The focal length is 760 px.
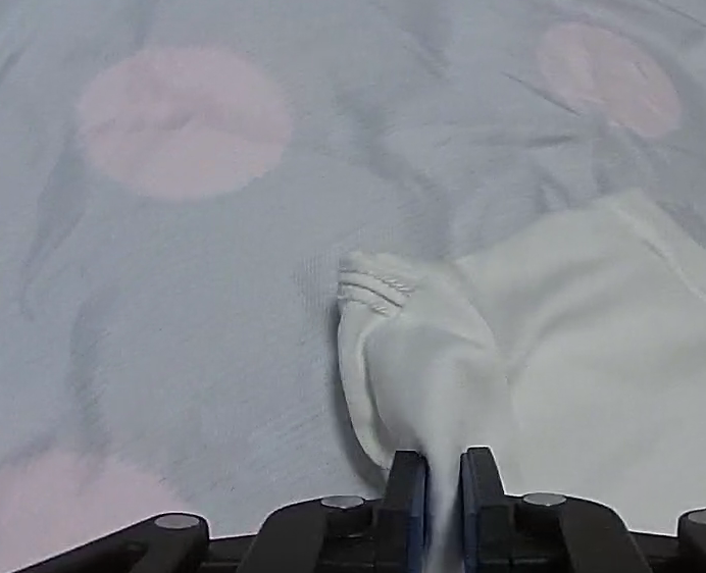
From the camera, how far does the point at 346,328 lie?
208 millimetres

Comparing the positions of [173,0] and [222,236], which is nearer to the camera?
[222,236]

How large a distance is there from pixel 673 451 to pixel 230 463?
0.134 m

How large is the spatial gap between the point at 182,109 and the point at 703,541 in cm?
21.2

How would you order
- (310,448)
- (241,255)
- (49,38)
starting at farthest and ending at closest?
(49,38) > (241,255) > (310,448)

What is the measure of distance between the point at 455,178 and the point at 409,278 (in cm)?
5.6

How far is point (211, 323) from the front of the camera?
20.9cm

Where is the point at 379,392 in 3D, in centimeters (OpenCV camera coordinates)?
(0.6, 2.7, 19.5)

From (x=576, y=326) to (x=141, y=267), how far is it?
132 millimetres

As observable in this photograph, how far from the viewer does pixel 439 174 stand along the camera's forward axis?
0.257 metres

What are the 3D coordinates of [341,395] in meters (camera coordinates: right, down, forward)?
(-0.003, 0.029, 0.206)

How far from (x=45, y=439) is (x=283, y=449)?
0.062 metres

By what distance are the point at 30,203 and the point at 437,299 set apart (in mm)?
126

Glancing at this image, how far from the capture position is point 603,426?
216 mm

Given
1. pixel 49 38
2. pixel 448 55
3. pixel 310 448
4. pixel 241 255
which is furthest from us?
pixel 448 55

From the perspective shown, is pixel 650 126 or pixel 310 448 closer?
pixel 310 448

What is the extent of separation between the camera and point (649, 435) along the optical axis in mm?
219

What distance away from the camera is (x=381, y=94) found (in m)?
0.273

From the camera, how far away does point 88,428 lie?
18.6 cm

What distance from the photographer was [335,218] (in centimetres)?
23.7

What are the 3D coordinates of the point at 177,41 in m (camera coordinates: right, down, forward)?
(-0.066, -0.089, 0.266)

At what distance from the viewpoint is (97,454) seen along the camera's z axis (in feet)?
0.599

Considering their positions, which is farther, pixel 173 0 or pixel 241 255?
pixel 173 0
